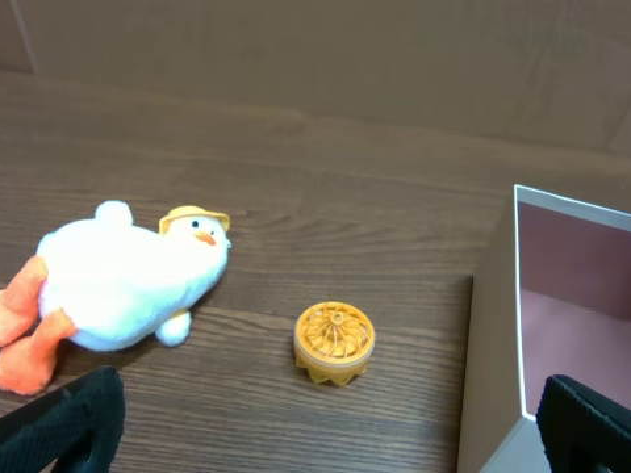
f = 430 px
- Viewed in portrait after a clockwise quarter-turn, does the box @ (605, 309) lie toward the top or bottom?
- Bottom
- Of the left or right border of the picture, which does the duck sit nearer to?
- Left
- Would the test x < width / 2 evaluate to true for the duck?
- Yes
